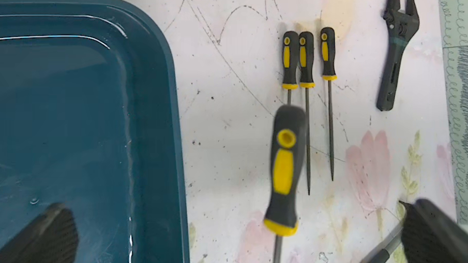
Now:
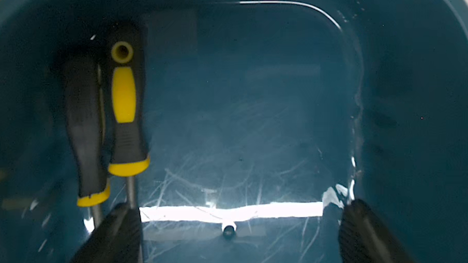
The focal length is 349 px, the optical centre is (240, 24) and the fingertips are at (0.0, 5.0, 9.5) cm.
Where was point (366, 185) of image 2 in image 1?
[134, 148]
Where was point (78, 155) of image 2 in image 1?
out of view
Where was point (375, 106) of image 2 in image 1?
[135, 96]
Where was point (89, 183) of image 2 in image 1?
out of view
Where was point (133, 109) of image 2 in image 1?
out of view
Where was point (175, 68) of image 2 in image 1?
out of view
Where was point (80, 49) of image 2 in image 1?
out of view
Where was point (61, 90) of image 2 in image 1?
out of view
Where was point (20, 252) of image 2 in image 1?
out of view
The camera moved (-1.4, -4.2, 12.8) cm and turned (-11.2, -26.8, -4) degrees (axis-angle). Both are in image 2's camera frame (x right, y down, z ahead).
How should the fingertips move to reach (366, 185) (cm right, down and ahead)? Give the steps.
Same point in image 1: (134, 148)
Lens distortion: small
Corrected for the turn = (134, 148) rotated by (11.2, 26.8, 4) degrees = (297, 70)
Shift in y = 70 - 185 = -115 px
Pixels from centre = 70 - 24 = 46 px
Depth = (focal length * move down - pixels from centre * move ahead) / shift = (349 * (-4.2) - 46 * 12.8) / (-115) = (-1465.8 - 588.8) / (-115) = -2054.6 / (-115) = 17.9 cm
Right of the camera ~ 6.5 cm
Down from the camera ~ 7.7 cm
From the fingertips = (right, down, depth) - fingertips = (6.5, 7.7, 17.9) - (0.0, 5.0, 9.5) = (6.5, 2.7, 8.4) cm
Is that point where the fingertips would close? no
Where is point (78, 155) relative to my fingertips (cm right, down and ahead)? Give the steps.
Same point in image 1: out of view, so can't triangulate
Depth by eye ~ 14.2 cm
Right of the camera ~ -6.6 cm
Down from the camera ~ 5.0 cm
From the fingertips = (right, down, depth) - fingertips = (-6.6, 5.0, 14.2) - (0.0, 5.0, 9.5) = (-6.6, 0.0, 4.7) cm
Is that point where the fingertips would close? no
